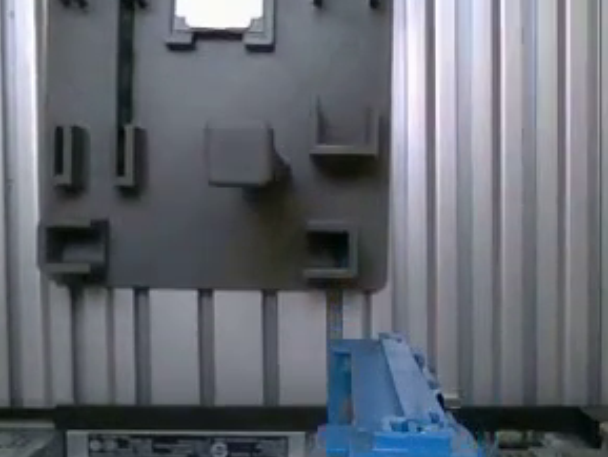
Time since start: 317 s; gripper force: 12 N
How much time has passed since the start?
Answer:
317 s
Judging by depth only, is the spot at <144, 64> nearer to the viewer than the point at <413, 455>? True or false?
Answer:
False
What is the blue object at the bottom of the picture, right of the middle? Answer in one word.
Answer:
Gripper
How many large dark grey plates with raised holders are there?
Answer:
Just one
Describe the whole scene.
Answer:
A dark grey plate with several raised holders and a square block near its middle lies on a ribbed, silver metal surface. A blue part reaches in from the bottom edge, and there is a dark strip with some equipment along the bottom.
